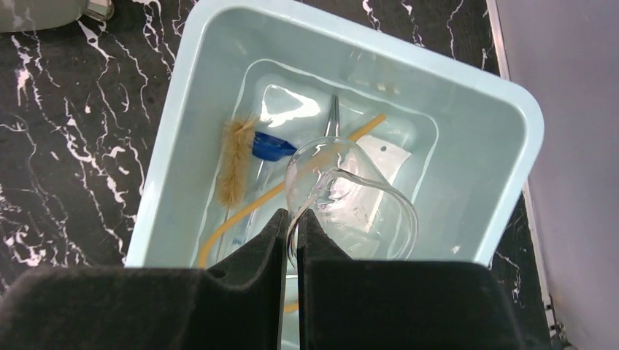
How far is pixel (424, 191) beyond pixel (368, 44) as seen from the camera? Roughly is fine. 11 centimetres
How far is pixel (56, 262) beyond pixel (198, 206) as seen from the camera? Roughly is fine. 7 centimetres
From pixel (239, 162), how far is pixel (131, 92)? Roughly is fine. 14 centimetres
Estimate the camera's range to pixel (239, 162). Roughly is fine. 27 centimetres
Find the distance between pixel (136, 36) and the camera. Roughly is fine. 30 centimetres
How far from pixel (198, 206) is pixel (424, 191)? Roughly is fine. 20 centimetres
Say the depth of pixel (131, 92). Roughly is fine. 31 centimetres
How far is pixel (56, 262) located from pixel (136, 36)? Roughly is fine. 25 centimetres
